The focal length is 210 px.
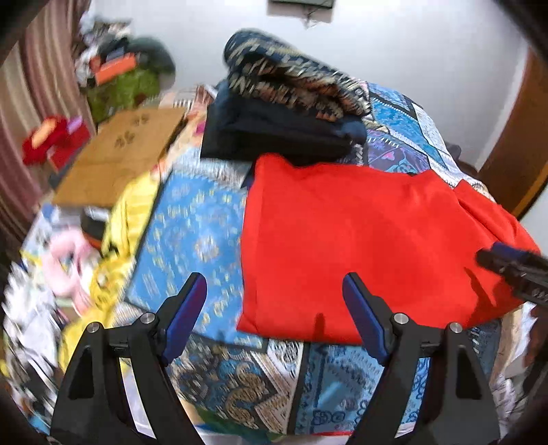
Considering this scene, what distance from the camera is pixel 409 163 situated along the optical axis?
35.9cm

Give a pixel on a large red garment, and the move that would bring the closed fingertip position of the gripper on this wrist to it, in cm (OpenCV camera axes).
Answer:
(360, 240), offset (9.9, -1.2, 9.6)

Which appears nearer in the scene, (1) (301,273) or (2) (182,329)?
(2) (182,329)

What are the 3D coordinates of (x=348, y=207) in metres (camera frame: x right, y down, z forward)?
(0.096, -0.017, 0.260)

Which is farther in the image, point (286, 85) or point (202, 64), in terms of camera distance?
point (202, 64)

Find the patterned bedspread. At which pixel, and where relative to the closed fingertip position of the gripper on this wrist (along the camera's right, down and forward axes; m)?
[192,233], offset (-0.099, -0.019, 0.112)

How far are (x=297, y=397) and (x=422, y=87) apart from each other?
1854mm

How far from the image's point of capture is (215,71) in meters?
1.203

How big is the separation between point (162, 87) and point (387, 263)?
1.859 m

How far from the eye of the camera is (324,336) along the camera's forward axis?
16.0cm

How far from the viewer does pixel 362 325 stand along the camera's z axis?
8.2 cm

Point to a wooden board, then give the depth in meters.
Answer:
(120, 154), 0.457 meters

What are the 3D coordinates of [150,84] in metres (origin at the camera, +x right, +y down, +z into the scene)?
(-0.902, -0.998, 1.101)

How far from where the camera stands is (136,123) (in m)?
0.562

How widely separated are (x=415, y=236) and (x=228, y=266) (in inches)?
9.26

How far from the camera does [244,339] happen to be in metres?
0.195

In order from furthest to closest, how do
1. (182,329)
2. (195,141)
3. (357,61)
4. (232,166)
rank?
(357,61) > (195,141) > (232,166) > (182,329)

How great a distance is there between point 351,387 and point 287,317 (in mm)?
89

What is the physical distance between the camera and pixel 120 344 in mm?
52

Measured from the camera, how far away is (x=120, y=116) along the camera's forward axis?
0.590m

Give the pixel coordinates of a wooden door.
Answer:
(521,144)
